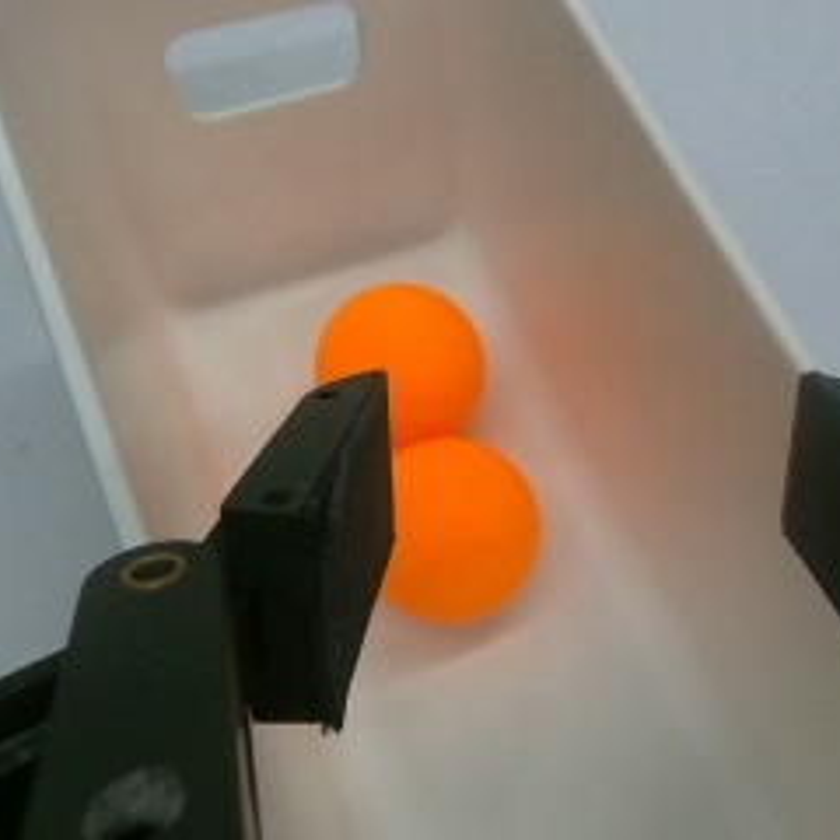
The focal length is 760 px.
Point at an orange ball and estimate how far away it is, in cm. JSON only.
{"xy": [460, 568], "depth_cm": 16.4}
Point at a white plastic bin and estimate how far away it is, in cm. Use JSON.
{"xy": [659, 705], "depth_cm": 18.3}
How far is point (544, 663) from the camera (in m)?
0.184
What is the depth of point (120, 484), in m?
0.094
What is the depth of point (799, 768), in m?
0.159
